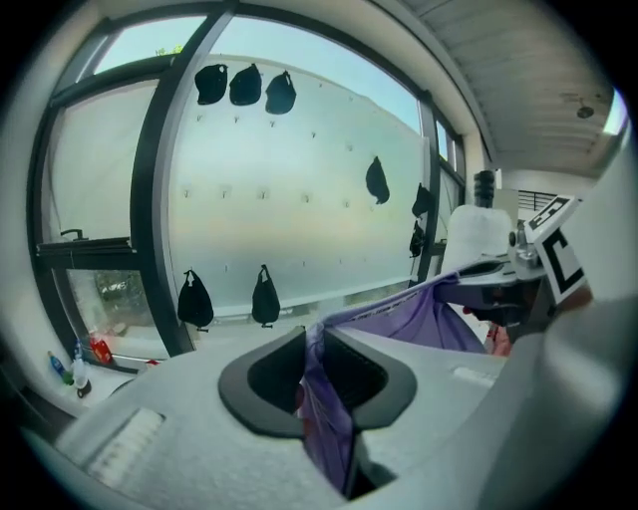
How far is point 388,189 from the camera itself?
0.826 metres

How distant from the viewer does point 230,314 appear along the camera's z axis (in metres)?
0.618

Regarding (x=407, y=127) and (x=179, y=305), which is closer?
(x=179, y=305)

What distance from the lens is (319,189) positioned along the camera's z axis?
668 millimetres

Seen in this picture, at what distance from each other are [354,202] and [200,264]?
0.779 m

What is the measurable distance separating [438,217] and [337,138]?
3.818 ft

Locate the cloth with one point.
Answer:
(324,399)

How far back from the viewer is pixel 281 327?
2.539 ft

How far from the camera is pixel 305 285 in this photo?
0.749 m

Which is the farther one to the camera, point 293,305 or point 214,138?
point 293,305

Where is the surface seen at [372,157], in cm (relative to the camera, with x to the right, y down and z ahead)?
(33.2, -54.4, 74.9)

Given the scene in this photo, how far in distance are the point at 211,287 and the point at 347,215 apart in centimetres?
72.5

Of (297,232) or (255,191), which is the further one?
(297,232)

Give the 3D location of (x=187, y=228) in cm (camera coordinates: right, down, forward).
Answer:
(-49.0, -9.2, 47.9)

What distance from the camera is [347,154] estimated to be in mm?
684

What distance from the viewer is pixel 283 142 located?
1.814 ft

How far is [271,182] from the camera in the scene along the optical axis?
1.891ft

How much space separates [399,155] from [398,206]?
0.355 metres
